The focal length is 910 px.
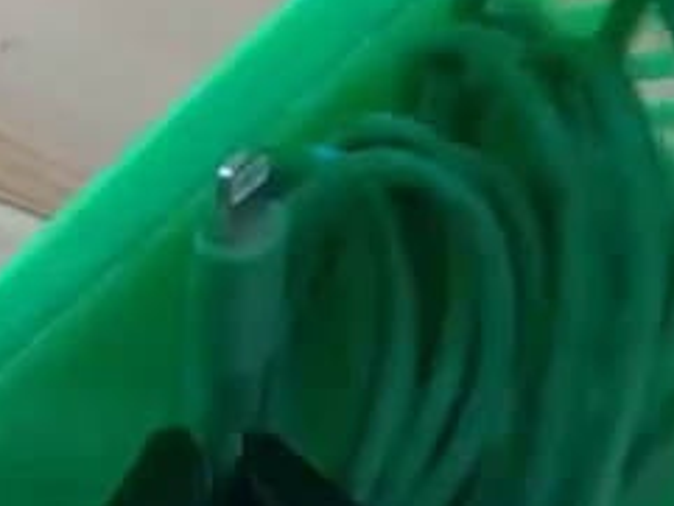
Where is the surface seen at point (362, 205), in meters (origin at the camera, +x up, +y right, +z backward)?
(0.006, 0.003, -0.117)

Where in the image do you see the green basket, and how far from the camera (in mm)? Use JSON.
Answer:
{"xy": [65, 412], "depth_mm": 121}

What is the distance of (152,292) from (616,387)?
6.1 cm

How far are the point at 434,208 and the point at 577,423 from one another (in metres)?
0.035

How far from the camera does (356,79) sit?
0.117 m

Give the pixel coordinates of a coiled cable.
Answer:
[543,286]

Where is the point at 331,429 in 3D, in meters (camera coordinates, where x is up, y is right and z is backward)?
(-0.024, -0.001, -0.123)

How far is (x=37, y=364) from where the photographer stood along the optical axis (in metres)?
0.120

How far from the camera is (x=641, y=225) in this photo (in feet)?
0.402

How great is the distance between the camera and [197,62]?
0.118 metres

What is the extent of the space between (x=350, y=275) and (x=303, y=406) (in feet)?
0.062

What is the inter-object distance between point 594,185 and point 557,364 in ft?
0.075

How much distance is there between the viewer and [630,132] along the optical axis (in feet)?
0.397

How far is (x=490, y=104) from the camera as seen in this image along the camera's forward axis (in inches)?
4.71

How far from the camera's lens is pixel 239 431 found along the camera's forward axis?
0.105 m

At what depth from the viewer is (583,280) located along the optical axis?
12.2cm
